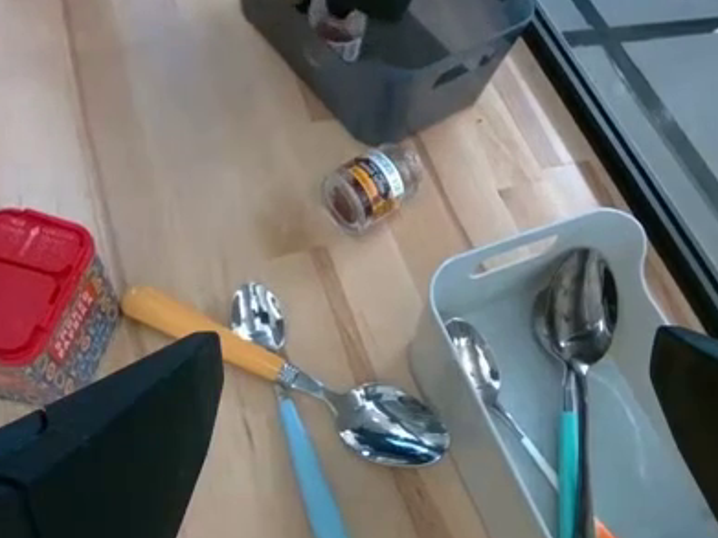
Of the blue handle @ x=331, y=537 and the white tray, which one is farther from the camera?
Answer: white tray
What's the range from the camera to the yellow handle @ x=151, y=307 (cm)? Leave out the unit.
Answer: 32.1
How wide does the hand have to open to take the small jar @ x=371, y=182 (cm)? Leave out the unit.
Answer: 3.9
